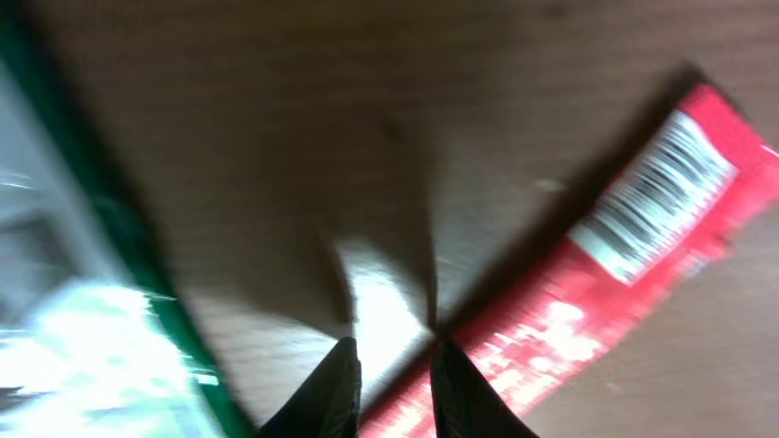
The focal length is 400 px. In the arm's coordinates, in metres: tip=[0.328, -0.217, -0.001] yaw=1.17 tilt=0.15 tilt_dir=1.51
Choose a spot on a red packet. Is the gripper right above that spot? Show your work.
Red packet: pixel (694, 187)
Spot straight below the gripper: (384, 337)
Gap right in the picture: about 0.066 m
Gap up in the picture: about 0.042 m
Picture right, in the arm's axes = (cos(yaw), sin(yaw)) = (cos(1.17), sin(1.17)) = (0.390, 0.921)
Picture up, in the arm's axes = (-sin(yaw), cos(yaw)) = (-0.921, 0.390)
Move = gap right * picture right + gap up * picture up = 0.066 * (0.390, 0.921) + 0.042 * (-0.921, 0.390) = (-0.013, 0.077) m
New position = tip + move = (0.328, -0.217) + (-0.013, 0.077) = (0.315, -0.140) m
Distance to move = sqrt((-0.013)^2 + 0.077^2) = 0.078 m
Lined up (within 0.02 m)? 0.078 >= 0.02, so no
